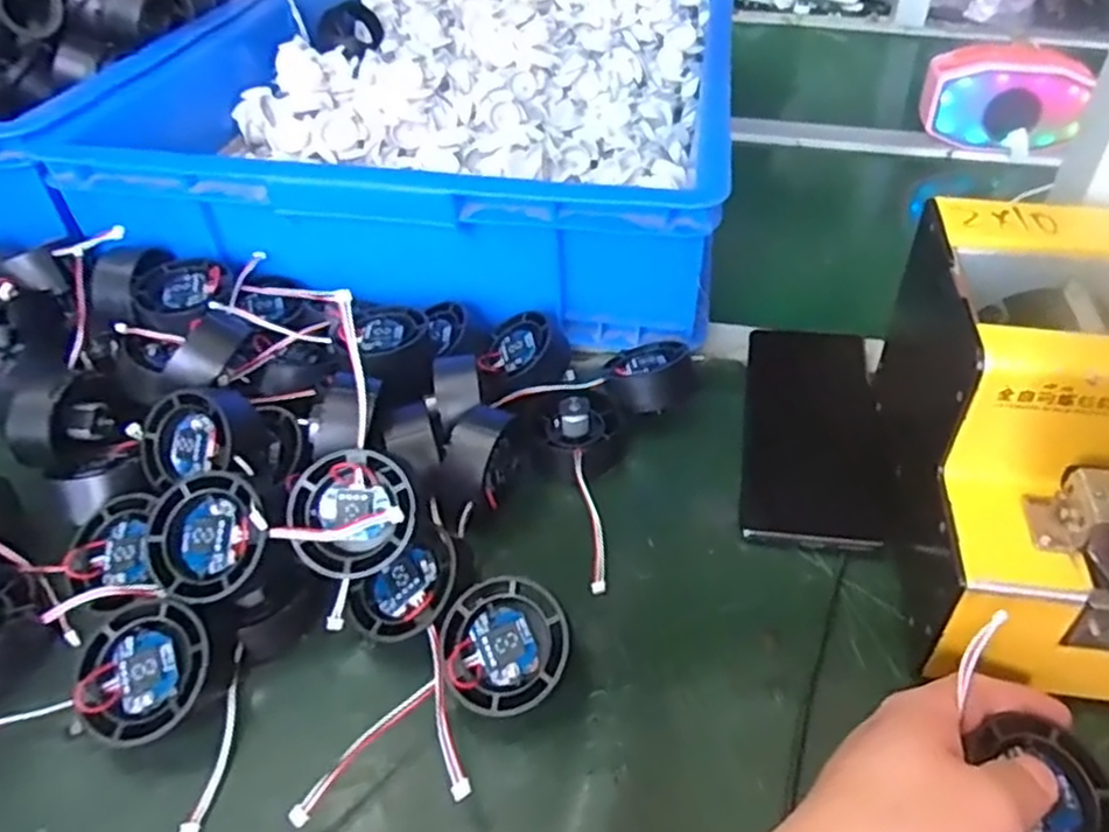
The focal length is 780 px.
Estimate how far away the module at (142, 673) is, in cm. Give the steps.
Opposite edges: (139, 602), (139, 746)
True size ~ 5.9 cm
Apparent size = 746 - 602 = 144 px
Depth = focal length * true size / apparent size = 780 * 5.9 / 144 = 32.0 cm
